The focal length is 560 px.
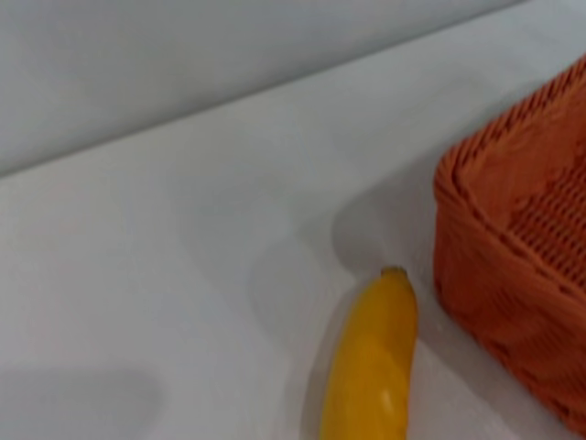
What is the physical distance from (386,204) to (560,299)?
0.151m

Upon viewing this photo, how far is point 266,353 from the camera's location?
29.1cm

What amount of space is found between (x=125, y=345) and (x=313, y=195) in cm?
14.9

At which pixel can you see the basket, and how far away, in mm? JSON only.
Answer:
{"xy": [513, 258], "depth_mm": 237}

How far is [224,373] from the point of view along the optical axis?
11.03 inches

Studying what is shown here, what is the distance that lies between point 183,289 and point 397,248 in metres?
0.135

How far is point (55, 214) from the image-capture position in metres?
0.313

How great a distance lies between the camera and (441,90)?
1.486 ft

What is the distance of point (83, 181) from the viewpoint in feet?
1.081

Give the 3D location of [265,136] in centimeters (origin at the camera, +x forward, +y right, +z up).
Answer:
(38.2, -1.5, 5.9)

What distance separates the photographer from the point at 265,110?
0.397m

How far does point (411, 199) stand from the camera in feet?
1.234

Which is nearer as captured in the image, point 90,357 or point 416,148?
point 90,357

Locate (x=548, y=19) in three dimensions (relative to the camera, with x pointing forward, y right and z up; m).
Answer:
(0.555, 0.258, 0.200)

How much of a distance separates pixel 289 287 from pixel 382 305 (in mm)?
59

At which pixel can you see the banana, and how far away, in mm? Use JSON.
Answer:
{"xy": [371, 368], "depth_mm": 257}

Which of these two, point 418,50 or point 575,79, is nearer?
point 575,79

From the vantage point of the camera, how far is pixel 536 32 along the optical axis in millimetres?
536
